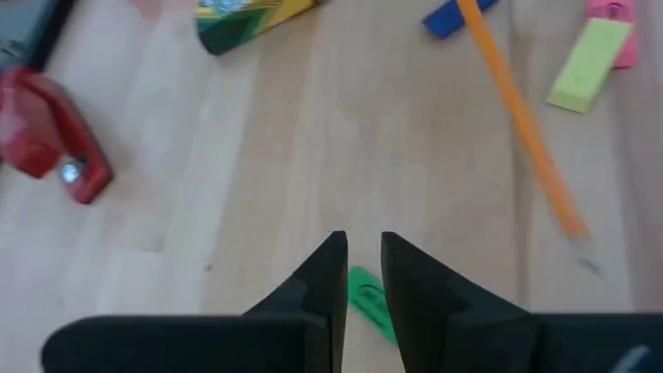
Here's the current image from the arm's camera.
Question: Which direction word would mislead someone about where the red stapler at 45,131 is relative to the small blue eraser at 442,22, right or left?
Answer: right

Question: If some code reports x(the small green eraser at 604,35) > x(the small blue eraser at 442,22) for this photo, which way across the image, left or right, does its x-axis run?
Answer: right

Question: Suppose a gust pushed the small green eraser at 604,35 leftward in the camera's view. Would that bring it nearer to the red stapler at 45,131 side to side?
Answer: yes

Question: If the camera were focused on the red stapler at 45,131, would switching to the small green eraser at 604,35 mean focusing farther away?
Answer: no

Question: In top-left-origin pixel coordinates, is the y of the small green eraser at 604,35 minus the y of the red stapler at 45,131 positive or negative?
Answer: negative

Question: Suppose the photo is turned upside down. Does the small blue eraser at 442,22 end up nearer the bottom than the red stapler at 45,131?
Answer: yes

